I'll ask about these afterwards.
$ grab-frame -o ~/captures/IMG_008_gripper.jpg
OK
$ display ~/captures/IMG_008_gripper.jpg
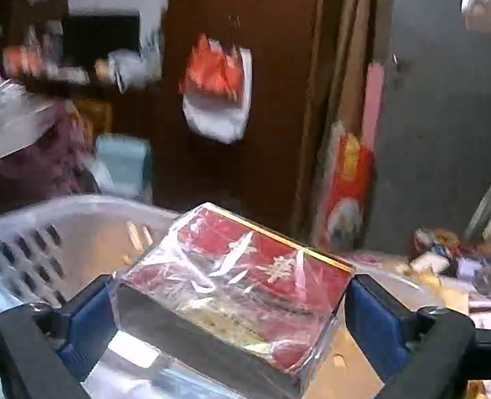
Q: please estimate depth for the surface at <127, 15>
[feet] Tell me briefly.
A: Roughly 9.3 feet.
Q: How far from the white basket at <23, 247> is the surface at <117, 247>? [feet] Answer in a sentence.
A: I'd say 0.3 feet.
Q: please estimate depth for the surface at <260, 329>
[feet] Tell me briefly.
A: Roughly 0.4 feet from the viewpoint.
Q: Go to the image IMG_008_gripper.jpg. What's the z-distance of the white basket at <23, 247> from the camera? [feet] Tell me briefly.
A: Approximately 1.1 feet.
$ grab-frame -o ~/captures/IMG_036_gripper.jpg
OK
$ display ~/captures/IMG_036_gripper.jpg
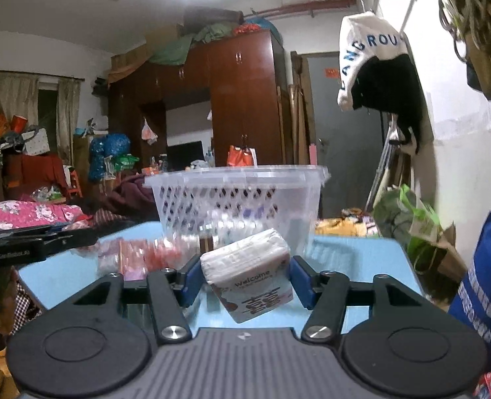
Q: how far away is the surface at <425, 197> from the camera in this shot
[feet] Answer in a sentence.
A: That's 3.5 feet.
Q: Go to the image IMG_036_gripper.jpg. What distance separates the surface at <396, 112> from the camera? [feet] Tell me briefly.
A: 3.4 feet, roughly.
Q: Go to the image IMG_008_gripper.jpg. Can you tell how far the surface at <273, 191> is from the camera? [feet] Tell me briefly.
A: Somewhere near 8.0 feet.
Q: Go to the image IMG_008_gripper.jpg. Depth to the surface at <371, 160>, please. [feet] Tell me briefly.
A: 8.3 feet.
